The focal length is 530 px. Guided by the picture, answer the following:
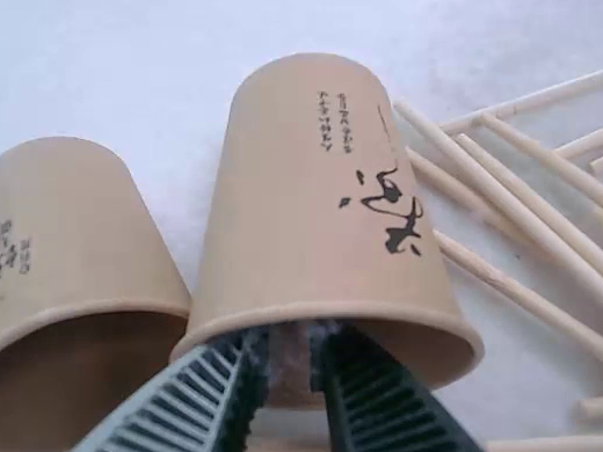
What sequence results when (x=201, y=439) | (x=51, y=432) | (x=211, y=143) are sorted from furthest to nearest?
1. (x=211, y=143)
2. (x=51, y=432)
3. (x=201, y=439)

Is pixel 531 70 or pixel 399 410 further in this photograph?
pixel 531 70

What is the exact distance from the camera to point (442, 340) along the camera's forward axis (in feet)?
0.435

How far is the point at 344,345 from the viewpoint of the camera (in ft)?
0.382

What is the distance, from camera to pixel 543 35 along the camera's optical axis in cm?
16.3

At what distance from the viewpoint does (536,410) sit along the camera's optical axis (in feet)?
0.445

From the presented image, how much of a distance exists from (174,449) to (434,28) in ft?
0.487

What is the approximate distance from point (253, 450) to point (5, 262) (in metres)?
0.081

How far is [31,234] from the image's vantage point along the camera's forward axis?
0.427 feet

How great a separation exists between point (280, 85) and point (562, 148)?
3.23 inches

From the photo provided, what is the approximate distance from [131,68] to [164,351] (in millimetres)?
116

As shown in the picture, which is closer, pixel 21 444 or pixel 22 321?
pixel 22 321

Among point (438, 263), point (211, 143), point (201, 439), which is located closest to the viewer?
point (201, 439)

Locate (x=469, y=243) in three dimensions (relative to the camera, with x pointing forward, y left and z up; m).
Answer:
(0.152, -0.048, -0.005)

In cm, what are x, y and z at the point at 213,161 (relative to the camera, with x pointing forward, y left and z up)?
(18.5, 3.1, 2.3)

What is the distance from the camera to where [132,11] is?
0.218 m

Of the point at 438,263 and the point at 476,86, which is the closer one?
the point at 438,263

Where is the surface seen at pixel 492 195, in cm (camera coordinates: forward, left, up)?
(14.9, -5.3, 0.9)

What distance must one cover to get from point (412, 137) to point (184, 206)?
8.0 cm

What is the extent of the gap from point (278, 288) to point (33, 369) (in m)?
0.097

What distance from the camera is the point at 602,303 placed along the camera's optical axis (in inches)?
5.18

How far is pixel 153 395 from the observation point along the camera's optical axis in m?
0.098

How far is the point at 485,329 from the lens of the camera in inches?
5.69
